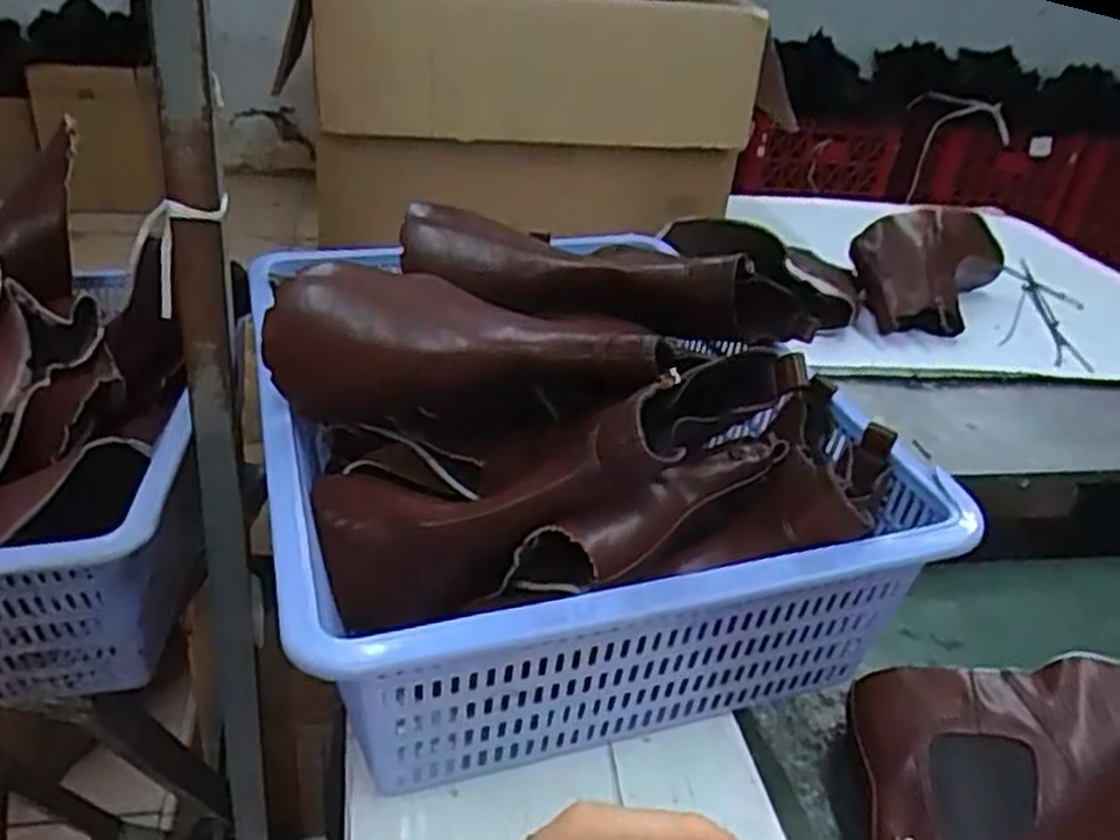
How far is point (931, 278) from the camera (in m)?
1.04
